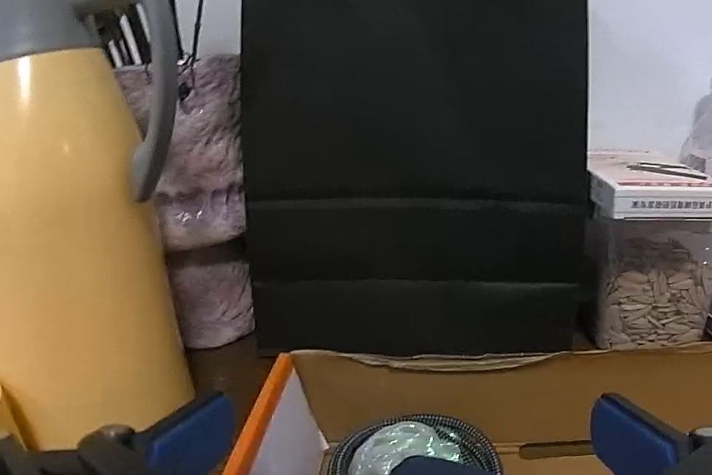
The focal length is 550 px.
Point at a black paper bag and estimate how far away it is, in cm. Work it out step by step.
Pixel: (413, 134)
Edge pixels: (242, 147), (587, 138)
Size in the image = √((587 - 242)² + (147 - 138)²) = 345 px
Actual size ≈ 25.0 cm
Distance from the camera = focal length × actual size / size in the image = 550 × 25.0 / 345 = 39.9 cm
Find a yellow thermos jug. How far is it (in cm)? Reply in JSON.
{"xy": [52, 215], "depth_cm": 24.3}
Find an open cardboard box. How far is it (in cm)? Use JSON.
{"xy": [532, 385], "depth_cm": 29.7}
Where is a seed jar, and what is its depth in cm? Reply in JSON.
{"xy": [654, 281], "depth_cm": 39.7}
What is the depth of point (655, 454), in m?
0.103
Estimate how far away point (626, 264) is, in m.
0.396
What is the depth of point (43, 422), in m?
0.264
